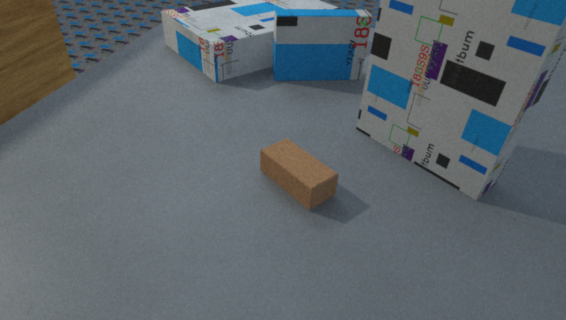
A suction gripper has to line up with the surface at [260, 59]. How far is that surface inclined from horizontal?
90 deg
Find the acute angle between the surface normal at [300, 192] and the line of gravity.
90 deg
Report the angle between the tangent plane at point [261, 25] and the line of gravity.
90 deg
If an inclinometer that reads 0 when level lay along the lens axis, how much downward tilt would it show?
38 deg
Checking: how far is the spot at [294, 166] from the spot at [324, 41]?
17 centimeters
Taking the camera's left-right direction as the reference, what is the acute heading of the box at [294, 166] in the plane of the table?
50 deg
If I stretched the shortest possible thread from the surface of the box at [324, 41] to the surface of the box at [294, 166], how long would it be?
13 centimeters
